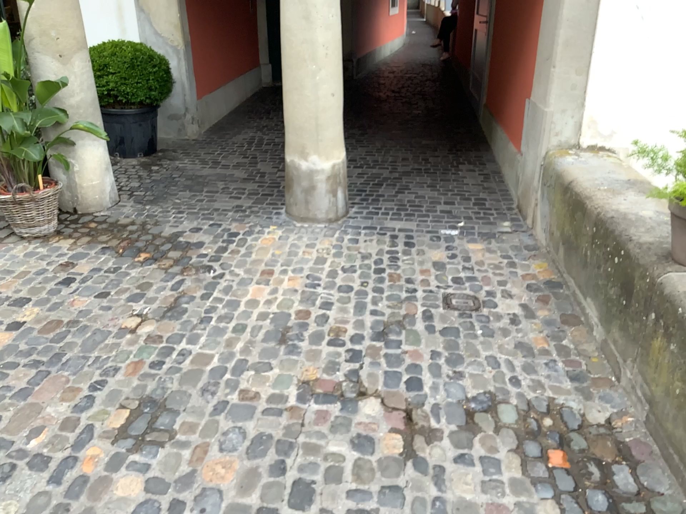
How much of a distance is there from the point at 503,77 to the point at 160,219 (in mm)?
3031

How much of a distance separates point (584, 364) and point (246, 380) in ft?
4.82

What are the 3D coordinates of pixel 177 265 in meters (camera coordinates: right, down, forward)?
(-0.95, 0.05, 3.40)

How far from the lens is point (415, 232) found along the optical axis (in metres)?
3.83

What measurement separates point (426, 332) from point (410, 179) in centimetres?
218

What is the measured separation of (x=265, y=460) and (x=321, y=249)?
177 centimetres

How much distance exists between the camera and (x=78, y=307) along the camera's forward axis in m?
2.95

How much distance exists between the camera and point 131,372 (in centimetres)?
247

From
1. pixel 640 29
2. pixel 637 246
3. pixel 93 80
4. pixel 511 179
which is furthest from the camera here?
pixel 511 179

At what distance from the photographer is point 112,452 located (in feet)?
6.70

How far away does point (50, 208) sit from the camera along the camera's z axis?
3691mm

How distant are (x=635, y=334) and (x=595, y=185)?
3.25 ft

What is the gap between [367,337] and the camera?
274 cm

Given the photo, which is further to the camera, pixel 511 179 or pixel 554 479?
pixel 511 179

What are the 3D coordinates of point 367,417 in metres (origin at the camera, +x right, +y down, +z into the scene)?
(0.12, 0.63, 2.24)

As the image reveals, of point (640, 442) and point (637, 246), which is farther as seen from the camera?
point (637, 246)

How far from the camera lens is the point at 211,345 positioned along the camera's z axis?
2660 millimetres

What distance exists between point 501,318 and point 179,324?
5.26 feet

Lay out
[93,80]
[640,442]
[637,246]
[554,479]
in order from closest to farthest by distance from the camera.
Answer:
[554,479] → [640,442] → [637,246] → [93,80]

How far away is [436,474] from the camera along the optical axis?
1.99 m

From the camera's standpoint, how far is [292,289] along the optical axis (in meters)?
3.15

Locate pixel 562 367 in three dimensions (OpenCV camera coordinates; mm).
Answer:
(989, 480, 2518)

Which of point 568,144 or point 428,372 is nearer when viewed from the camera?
point 428,372
